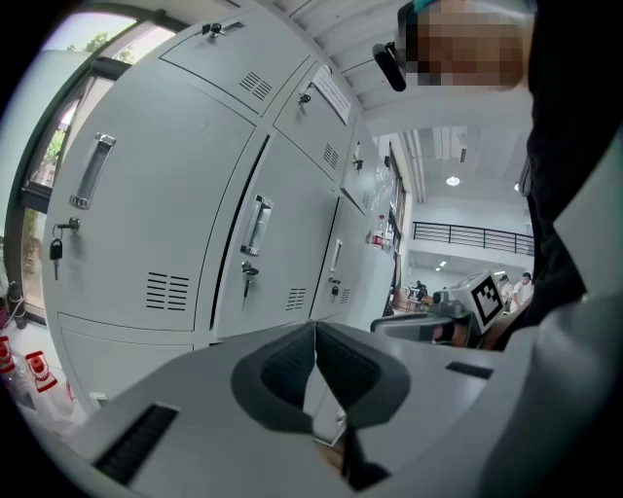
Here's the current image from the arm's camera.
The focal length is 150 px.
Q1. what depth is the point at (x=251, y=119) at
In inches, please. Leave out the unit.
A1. 8.9

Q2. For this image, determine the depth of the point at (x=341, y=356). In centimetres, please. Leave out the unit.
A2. 7.8

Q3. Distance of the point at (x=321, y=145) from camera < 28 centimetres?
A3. no

